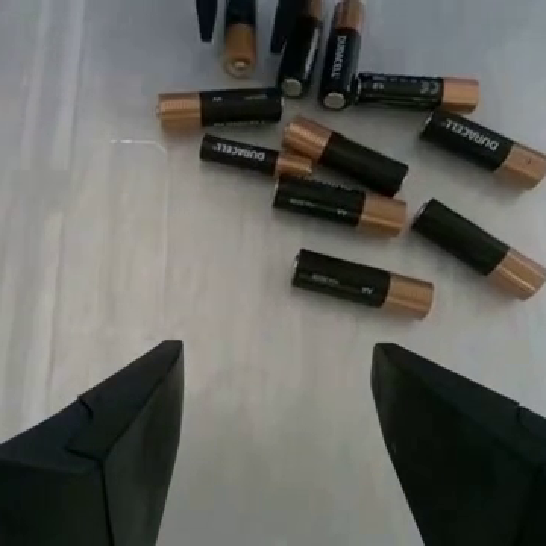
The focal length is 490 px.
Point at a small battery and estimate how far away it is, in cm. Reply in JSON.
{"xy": [519, 164], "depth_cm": 18.8}
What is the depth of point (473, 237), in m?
0.177
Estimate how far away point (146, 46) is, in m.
0.214
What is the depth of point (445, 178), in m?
0.198
